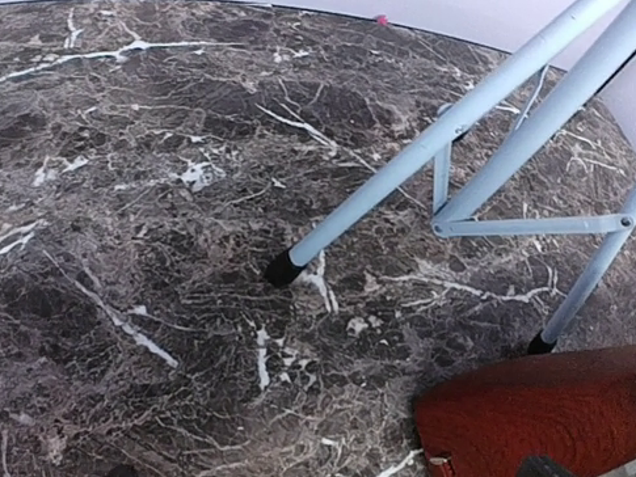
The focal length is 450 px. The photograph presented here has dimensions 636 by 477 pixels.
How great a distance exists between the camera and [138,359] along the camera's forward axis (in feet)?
0.809

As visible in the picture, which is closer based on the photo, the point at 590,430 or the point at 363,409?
the point at 590,430

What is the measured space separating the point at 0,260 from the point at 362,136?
31.1 centimetres

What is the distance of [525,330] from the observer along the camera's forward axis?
13.82 inches

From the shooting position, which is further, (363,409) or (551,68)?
(551,68)

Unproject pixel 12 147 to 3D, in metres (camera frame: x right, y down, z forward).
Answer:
(-0.232, -0.071, 0.283)

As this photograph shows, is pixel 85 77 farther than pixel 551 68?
No

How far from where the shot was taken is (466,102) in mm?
198

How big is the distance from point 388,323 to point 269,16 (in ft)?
1.153

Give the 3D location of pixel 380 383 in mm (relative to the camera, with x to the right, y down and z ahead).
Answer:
(42, 97, 289)

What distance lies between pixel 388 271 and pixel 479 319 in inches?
3.37

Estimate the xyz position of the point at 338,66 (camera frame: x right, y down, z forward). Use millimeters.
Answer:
(21, -178, 443)

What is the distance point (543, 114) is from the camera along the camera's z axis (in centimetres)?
23.0

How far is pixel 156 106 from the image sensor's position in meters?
0.344

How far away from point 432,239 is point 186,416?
23.5 centimetres

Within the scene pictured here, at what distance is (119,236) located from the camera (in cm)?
28.1

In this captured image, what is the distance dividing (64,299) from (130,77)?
204mm

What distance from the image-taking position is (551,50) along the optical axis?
0.170 meters

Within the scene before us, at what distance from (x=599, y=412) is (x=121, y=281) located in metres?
0.281

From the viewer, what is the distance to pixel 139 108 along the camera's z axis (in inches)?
13.29

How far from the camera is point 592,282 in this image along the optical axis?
0.875ft

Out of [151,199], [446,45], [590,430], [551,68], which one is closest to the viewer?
[590,430]

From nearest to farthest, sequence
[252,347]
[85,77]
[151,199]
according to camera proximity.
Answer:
[252,347] < [151,199] < [85,77]
